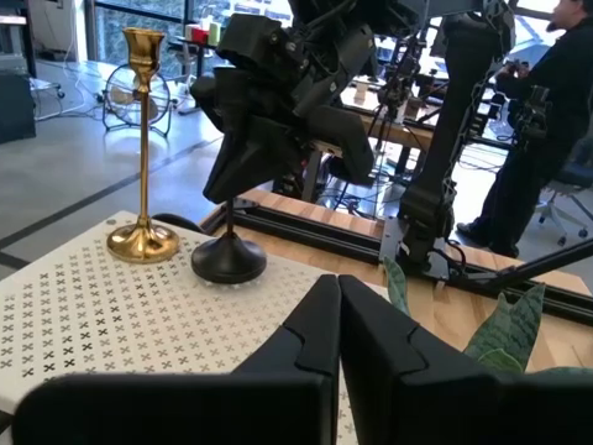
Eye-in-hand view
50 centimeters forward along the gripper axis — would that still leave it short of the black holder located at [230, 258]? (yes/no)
No

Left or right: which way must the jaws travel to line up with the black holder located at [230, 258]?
left

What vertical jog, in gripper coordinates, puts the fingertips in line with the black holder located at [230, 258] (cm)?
down 9.9

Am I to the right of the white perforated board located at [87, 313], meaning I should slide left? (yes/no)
Yes

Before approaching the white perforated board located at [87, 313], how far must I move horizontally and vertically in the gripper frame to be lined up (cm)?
left 17.6; down 11.2

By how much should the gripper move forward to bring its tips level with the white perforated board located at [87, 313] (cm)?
16.7

